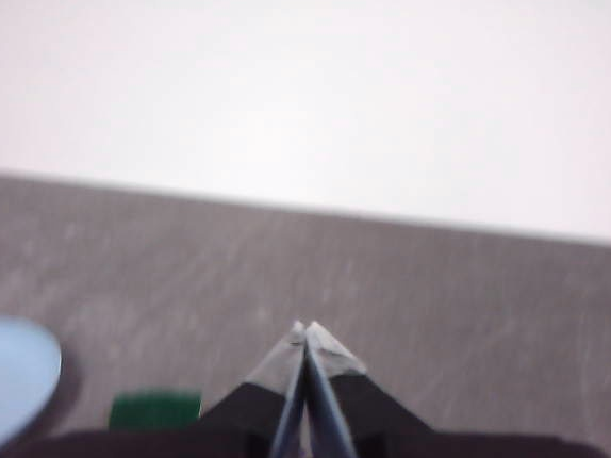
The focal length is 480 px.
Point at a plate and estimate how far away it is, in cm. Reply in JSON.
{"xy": [0, 380], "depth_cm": 42.4}
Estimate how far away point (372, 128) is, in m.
0.75
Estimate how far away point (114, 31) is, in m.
0.77
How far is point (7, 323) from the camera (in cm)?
46.7
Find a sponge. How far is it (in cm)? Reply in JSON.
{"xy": [157, 408], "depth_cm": 36.5}
